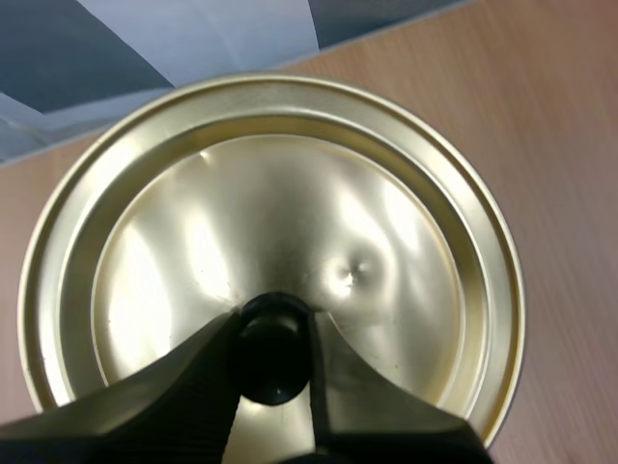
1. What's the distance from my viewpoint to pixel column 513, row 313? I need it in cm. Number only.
14.3
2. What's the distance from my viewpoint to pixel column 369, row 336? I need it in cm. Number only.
15.7
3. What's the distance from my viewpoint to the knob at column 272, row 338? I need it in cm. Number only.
10.7
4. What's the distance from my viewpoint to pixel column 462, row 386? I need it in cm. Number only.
14.5
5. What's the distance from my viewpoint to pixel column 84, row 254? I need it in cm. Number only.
14.7
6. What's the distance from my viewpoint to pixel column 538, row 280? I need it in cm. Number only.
25.6
